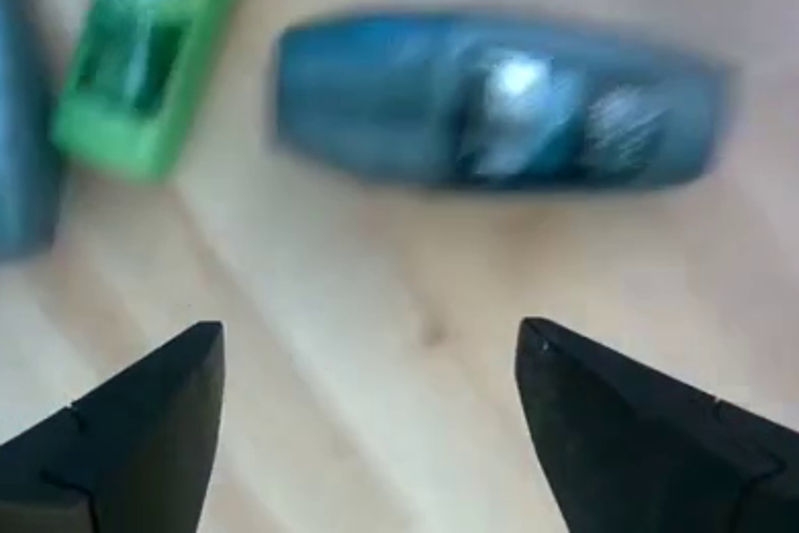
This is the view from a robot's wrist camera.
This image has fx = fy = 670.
(1) If the hand keeps moving straight where it points, how far until the fingertips are level with the grey container seen at (501, 101), in millimetres? A rough figure will do.
Solution: ~51 mm.
(2) how far sideways is the grey container seen at (501, 101) from the tool tip
In millimetres, please. A rough figure will do.
Solution: Right 28 mm.
(3) If the end effector wanted to touch the green packet seen at (152, 21), how should it shift along each of its own axes, in millimetres? A rough figure will do.
Solution: Left 57 mm; up 49 mm; forward 95 mm.
